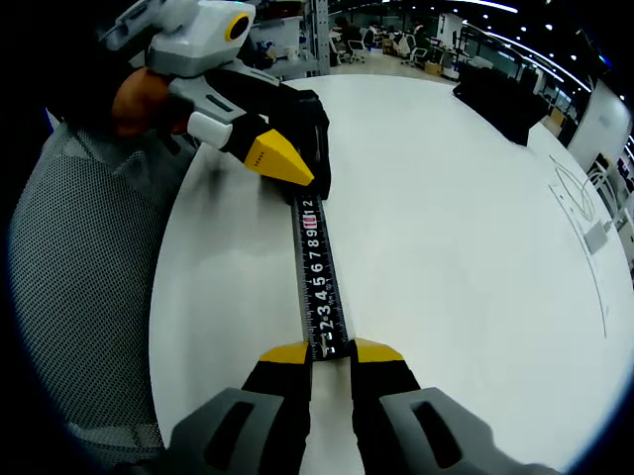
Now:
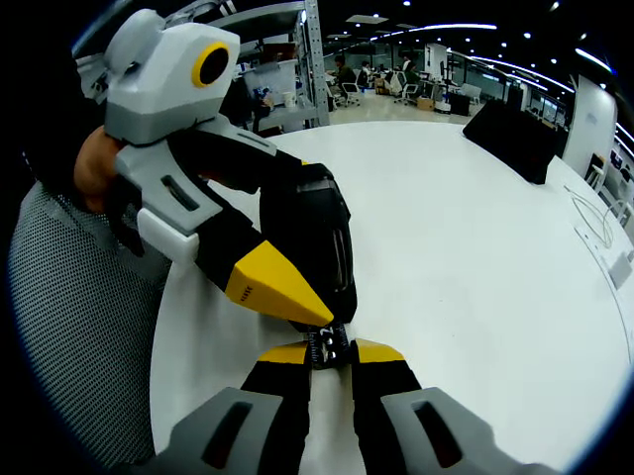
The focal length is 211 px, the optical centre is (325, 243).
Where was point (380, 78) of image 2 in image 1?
[389, 39]
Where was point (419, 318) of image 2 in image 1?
[385, 205]
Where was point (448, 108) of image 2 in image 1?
[456, 76]
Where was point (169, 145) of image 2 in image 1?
[206, 78]
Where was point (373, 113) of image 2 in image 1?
[378, 71]
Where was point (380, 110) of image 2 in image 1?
[386, 69]
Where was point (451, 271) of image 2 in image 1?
[416, 180]
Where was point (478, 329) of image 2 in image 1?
[437, 223]
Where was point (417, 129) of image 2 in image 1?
[410, 84]
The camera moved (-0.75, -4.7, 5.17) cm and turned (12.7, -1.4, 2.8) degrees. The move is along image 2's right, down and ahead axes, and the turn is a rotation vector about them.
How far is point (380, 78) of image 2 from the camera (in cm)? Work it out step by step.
In image 1: (389, 39)
Lens distortion: too large to triangulate
Estimated depth ≈ 399.2 cm
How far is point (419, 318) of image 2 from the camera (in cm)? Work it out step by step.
In image 1: (385, 205)
Lens distortion: too large to triangulate
Estimated depth ≈ 12.7 cm
